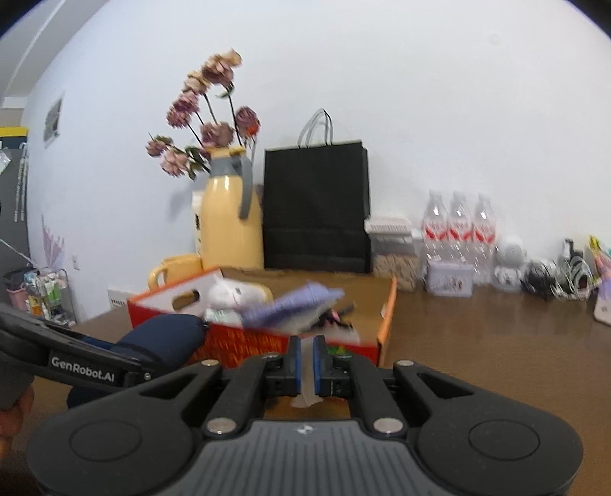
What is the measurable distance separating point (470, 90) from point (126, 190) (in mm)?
1272

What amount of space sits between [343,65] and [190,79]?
40.7cm

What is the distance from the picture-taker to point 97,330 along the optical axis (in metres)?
0.390

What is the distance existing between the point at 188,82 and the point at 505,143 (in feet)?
2.659

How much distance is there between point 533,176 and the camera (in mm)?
525

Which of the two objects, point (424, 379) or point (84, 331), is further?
point (84, 331)

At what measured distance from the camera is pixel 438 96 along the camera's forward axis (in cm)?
56.4

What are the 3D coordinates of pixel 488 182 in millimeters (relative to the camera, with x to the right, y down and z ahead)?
(457, -233, 577)

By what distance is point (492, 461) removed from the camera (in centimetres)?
3.7

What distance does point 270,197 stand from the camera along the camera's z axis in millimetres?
672

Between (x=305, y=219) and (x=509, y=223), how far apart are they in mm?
527

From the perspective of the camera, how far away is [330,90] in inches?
25.67

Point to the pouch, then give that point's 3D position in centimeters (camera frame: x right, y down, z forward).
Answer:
(160, 338), at (-11.2, 4.9, 19.5)

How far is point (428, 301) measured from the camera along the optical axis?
1.697 ft

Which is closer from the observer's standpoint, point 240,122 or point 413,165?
point 240,122

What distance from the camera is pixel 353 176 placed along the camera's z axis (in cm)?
58.0

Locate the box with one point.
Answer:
(244, 342)

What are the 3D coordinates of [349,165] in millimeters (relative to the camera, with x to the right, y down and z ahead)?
(94, -237, 580)

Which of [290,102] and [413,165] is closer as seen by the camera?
[413,165]
